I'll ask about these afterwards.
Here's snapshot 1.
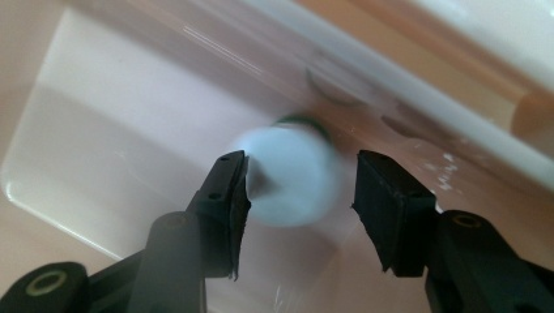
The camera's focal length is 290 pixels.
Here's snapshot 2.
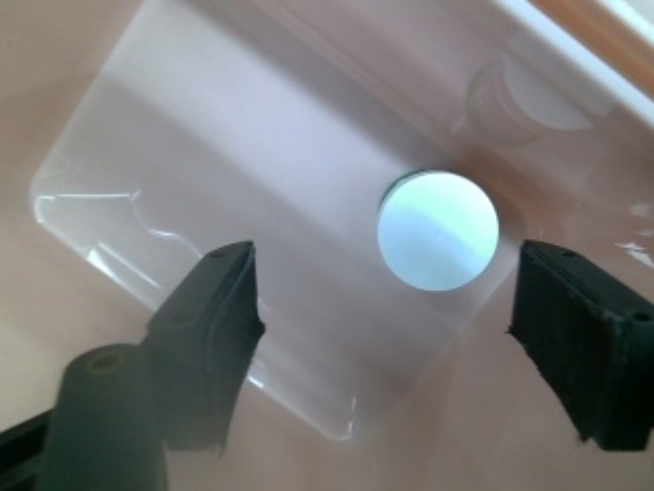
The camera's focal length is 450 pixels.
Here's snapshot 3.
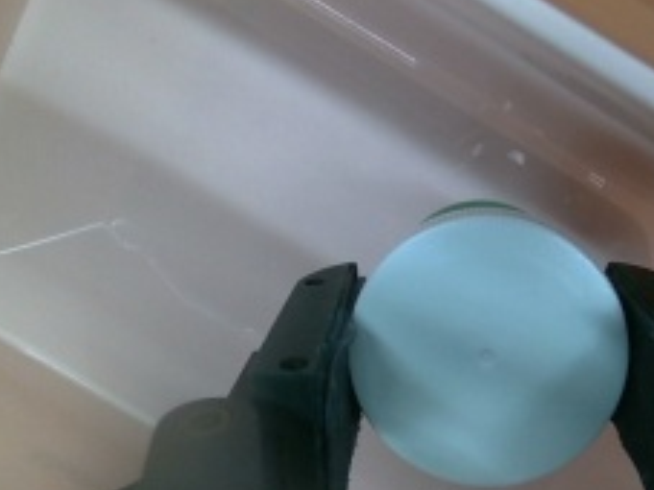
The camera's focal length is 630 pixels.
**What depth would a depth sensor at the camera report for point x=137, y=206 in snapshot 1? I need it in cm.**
17.6 cm

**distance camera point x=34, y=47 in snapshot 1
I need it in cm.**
15.6 cm

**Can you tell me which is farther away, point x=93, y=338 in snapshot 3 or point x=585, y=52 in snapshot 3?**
Point x=93, y=338 in snapshot 3

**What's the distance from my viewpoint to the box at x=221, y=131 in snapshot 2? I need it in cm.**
20.5 cm

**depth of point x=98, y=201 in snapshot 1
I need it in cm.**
17.6 cm

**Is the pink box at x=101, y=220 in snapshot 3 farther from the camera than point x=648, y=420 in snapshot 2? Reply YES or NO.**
YES

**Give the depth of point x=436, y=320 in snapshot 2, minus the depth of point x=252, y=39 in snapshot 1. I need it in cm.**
5.4 cm

